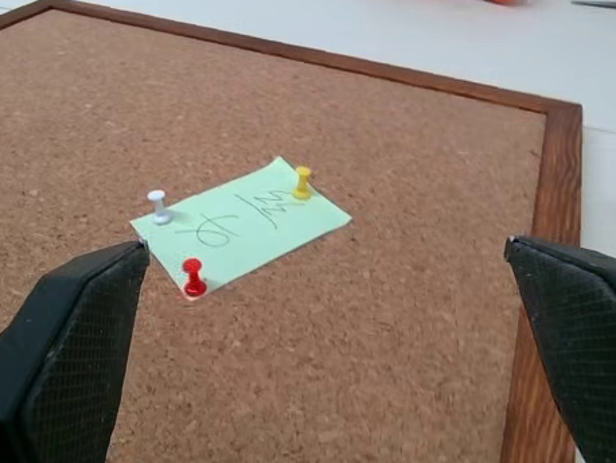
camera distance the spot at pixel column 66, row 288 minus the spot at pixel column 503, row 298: -12 centimeters
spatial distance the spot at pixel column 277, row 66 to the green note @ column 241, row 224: 15 centimeters
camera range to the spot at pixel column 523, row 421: 15 centimeters
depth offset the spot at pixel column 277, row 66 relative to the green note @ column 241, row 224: 12 centimeters
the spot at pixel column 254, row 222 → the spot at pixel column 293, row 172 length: 4 centimeters
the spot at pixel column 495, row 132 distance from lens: 28 centimeters
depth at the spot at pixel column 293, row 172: 24 centimeters
